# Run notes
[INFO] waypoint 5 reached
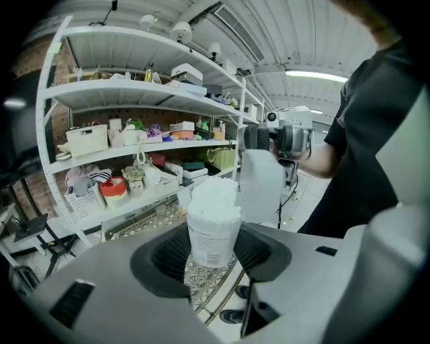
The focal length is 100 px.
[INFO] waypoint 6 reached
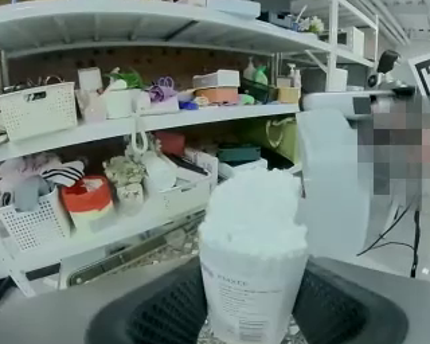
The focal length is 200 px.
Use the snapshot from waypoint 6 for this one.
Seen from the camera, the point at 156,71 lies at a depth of 126 cm.
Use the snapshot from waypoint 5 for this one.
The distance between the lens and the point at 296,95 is 256 cm.
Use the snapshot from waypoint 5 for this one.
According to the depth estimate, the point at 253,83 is 198 cm from the camera.
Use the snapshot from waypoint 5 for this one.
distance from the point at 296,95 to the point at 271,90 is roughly 96 cm
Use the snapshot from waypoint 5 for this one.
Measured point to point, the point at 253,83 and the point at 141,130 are 284 cm apart.
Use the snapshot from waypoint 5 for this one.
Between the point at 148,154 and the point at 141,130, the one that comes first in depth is the point at 141,130.
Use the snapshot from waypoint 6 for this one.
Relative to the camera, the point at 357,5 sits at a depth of 195 cm.
